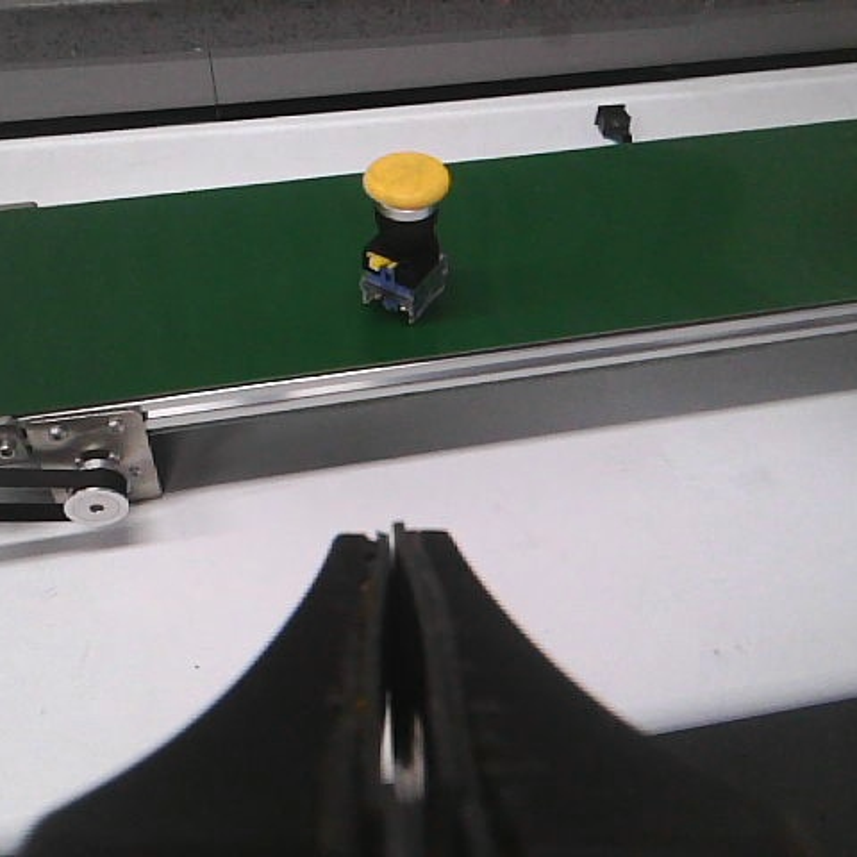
(1) please estimate depth for the yellow button seen at (x=404, y=179)
Report lengths in centimetres.
Solution: 37.6
(2) Looking at the picture, what's the actual width of the yellow button seen at (x=404, y=179)? Report lengths in centimetres.
Solution: 3.7
